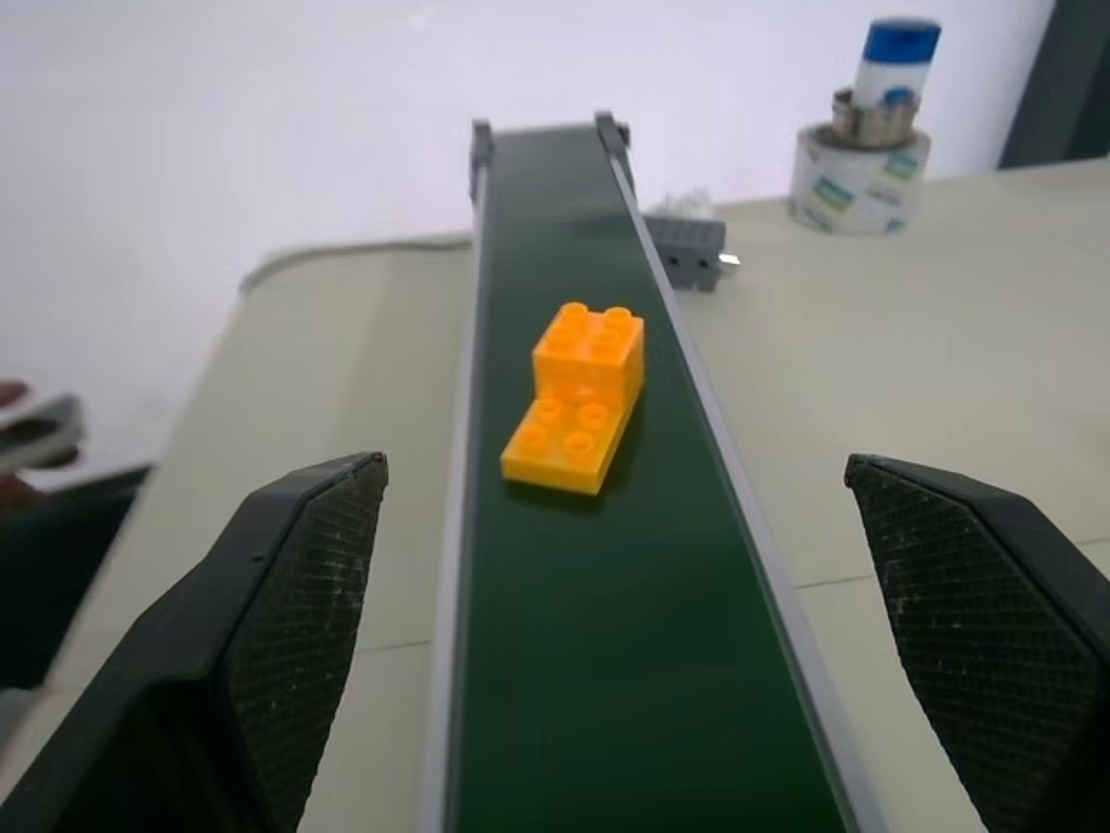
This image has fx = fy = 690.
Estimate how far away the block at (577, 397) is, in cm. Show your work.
Actual span ≈ 3.1 cm
Endpoints: (534, 384), (632, 414)
Span in pixels = √((632 - 534)² + (414 - 384)²) = 102 px
Depth = focal length × actual span / span in pixels = 690 × 3.1 / 102 = 21.0 cm
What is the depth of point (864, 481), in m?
0.099
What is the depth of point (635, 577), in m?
0.168
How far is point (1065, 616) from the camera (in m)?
0.061
